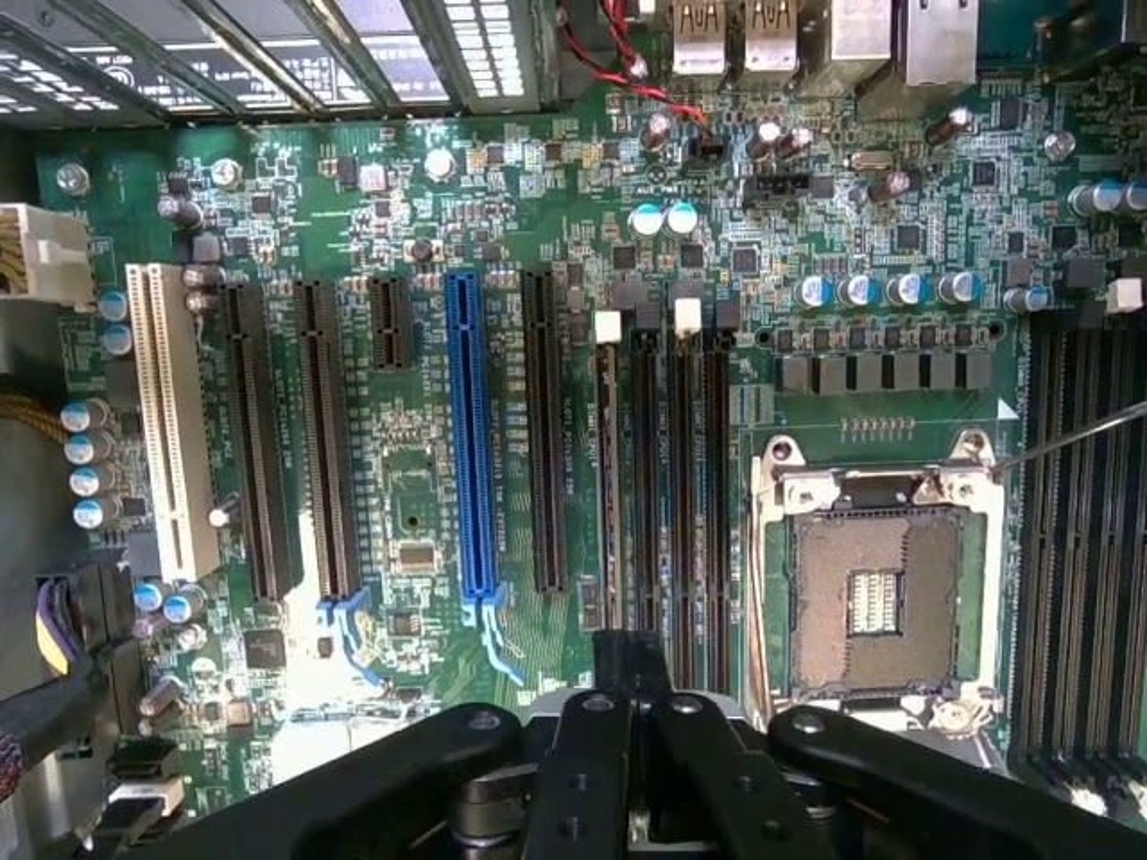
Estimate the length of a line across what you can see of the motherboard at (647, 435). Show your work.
Real span: about 27.1 cm
Endpoints: (78, 467), (1028, 414)
Span in the image = sqrt((1028 - 78)^2 + (467 - 414)^2) = 951 px
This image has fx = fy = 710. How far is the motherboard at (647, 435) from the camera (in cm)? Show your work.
Depth = focal length * real span / span in the image = 710 * 27.1 / 951 = 20.2 cm
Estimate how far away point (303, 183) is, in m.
0.193
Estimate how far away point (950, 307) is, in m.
0.199
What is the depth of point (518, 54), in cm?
15.2
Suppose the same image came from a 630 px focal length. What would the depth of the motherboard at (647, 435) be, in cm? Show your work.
Depth = focal length * real span / span in the image = 630 * 27.1 / 951 = 18.0 cm
